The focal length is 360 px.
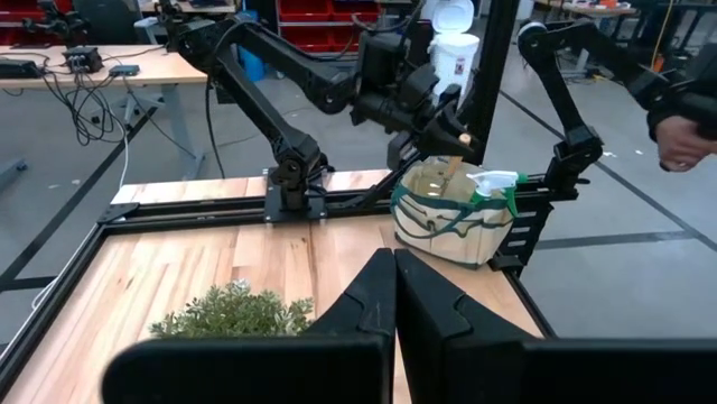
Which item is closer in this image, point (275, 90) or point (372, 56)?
point (372, 56)

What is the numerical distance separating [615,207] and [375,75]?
7.964 ft

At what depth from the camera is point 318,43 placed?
4.443 m

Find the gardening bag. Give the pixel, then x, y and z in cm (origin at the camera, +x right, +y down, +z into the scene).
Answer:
[455,219], at (14.9, 2.2, 57.8)

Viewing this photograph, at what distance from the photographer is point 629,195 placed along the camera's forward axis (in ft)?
8.086

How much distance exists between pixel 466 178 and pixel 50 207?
8.494ft

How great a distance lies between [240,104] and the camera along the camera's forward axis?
0.649 meters

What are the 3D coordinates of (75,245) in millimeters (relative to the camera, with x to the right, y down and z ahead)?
(-1529, 212, 1919)

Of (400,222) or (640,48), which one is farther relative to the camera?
(640,48)

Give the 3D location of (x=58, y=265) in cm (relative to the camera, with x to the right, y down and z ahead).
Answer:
(-151.5, 29.9, 179.5)

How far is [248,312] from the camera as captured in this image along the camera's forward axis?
309 mm

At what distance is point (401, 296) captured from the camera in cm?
8.5

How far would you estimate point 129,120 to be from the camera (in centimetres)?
312.0

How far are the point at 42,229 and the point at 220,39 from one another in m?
2.165

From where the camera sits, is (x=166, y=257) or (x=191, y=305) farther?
(x=166, y=257)

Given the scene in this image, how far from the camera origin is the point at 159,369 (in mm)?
36

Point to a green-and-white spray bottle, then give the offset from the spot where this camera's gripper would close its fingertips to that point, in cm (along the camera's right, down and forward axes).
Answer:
[492, 184], offset (20.7, -5.4, 49.2)

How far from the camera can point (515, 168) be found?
8.935 ft

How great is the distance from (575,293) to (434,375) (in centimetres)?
196.6
